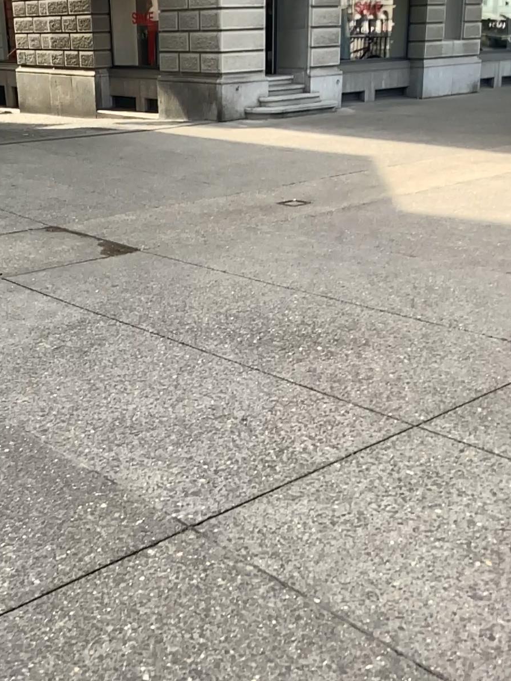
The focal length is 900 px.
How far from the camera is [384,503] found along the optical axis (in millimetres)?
2861

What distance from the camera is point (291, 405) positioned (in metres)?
3.61

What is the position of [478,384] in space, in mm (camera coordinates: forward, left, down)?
(3769, -912, 181)

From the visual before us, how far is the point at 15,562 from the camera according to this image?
8.41 ft

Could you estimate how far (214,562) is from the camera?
2563 mm

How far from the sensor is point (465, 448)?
3.22 metres

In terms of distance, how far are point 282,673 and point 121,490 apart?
104 cm

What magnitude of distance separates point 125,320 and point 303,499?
209 cm

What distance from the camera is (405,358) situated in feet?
13.3

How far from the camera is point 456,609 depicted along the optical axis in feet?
7.68

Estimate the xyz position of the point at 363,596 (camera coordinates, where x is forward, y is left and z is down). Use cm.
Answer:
(240, -28, 68)

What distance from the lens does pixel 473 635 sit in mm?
2241

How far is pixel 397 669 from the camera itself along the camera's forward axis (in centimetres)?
213

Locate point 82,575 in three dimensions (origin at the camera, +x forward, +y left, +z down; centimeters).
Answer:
(251, 48, 66)
